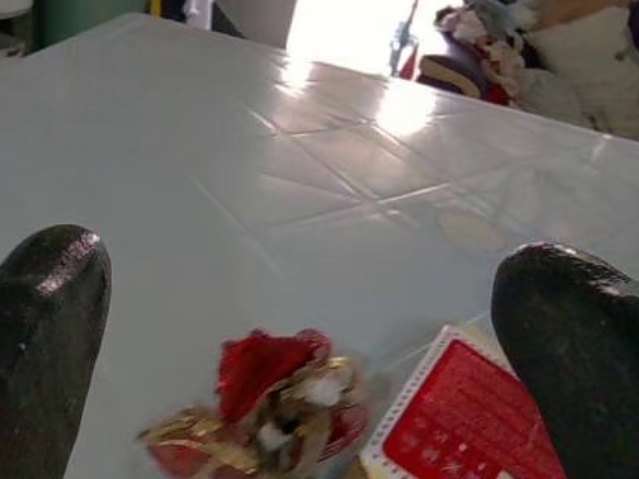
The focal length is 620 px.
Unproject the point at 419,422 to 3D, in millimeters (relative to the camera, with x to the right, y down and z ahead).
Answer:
(38, 70, 239)

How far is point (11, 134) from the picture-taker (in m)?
0.363

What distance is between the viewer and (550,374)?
8.9cm

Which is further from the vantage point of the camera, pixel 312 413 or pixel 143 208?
pixel 143 208

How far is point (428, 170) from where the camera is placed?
51.7cm

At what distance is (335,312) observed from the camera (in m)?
0.312

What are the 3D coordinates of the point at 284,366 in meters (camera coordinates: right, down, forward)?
(-0.012, 0.043, 0.207)

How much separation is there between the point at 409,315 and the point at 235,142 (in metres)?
0.202

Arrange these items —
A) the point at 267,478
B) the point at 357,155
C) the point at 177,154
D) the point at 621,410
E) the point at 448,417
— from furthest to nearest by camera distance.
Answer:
the point at 357,155 → the point at 177,154 → the point at 448,417 → the point at 267,478 → the point at 621,410

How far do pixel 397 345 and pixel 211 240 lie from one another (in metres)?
0.114

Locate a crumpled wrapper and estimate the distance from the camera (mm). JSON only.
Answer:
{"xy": [264, 416], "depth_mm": 200}

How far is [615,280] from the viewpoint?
88mm

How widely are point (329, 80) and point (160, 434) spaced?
1.719 feet

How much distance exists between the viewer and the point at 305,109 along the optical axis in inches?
22.23

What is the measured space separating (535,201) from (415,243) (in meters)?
0.176

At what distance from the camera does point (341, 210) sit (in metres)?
0.409

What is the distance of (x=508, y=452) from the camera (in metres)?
0.238

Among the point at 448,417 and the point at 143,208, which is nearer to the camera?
the point at 448,417
